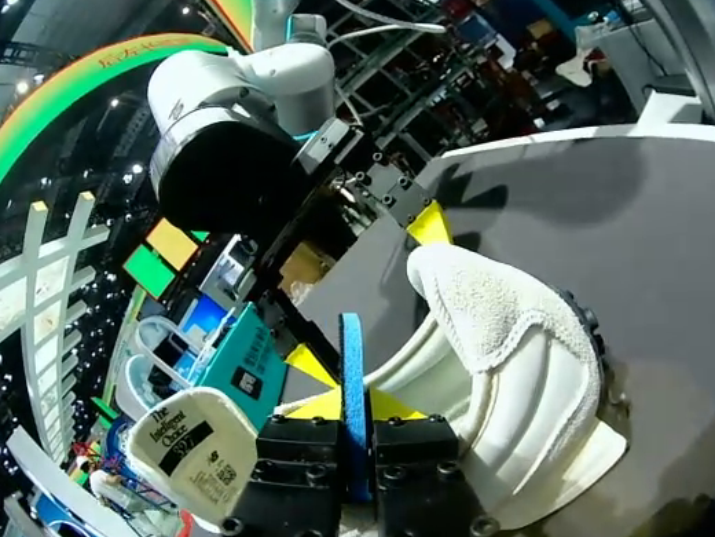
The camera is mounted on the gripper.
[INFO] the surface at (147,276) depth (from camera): 240.3 in
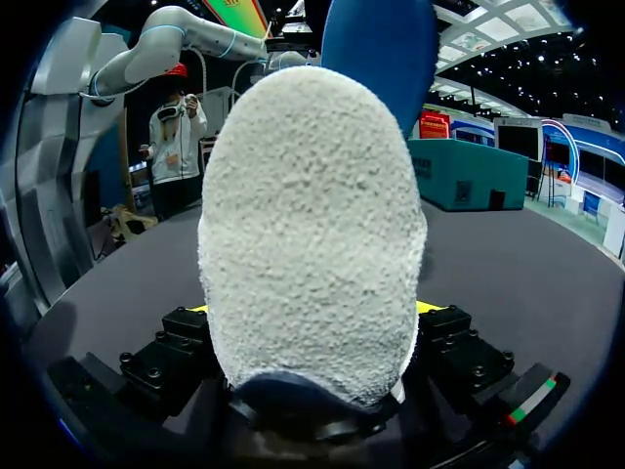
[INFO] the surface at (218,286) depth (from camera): 1.9 in
